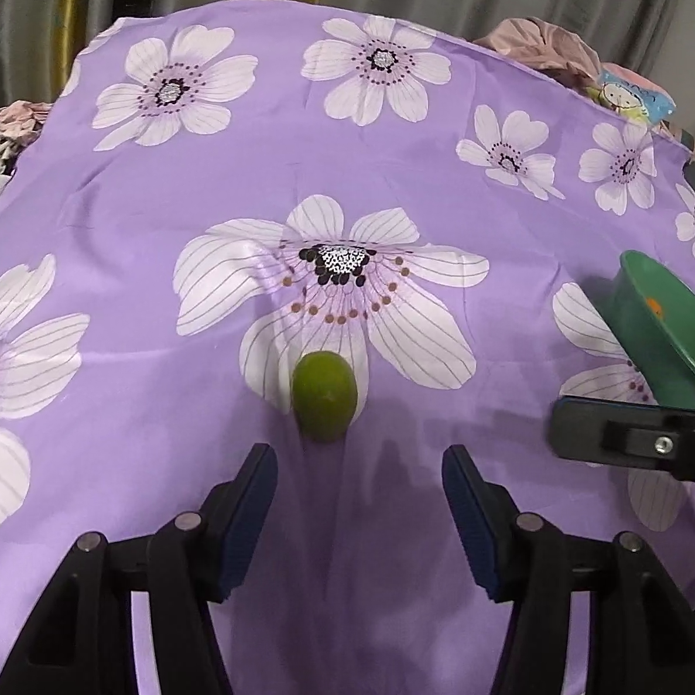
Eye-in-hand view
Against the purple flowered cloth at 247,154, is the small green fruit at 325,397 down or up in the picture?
Down.

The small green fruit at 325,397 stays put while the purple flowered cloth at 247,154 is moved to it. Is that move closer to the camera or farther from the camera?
Closer.

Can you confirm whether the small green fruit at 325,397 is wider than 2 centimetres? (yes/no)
Yes.

